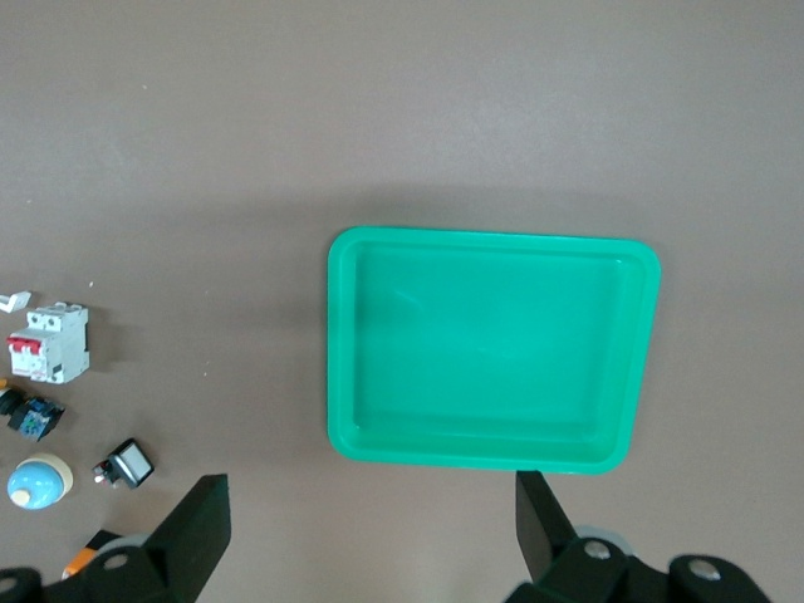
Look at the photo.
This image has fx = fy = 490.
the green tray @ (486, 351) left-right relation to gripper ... right
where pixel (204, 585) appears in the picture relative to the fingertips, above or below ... below
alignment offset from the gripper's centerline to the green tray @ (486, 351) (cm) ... right by 10.4 and down by 3.6
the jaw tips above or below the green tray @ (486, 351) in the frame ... below
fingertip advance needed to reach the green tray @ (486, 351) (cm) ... 36.9
